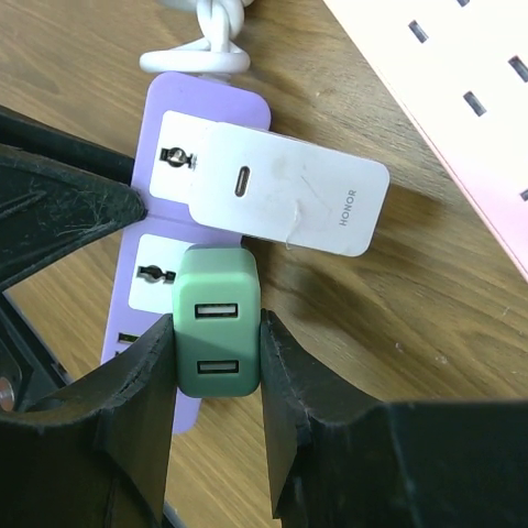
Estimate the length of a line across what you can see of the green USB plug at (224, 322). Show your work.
Physical size ≈ 2.5 cm
Opposite edges: (174, 322), (260, 322)
Size in pixels = 260 - 174 = 86 px
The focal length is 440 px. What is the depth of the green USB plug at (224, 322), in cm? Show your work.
Distance from the camera = focal length × physical size / size in pixels = 440 × 2.5 / 86 = 12.8 cm
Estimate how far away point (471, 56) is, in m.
0.118
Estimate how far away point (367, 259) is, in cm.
17.2
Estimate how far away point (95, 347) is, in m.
0.295
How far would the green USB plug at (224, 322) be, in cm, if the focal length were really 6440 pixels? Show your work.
Distance from the camera = focal length × physical size / size in pixels = 6440 × 2.5 / 86 = 187.2 cm
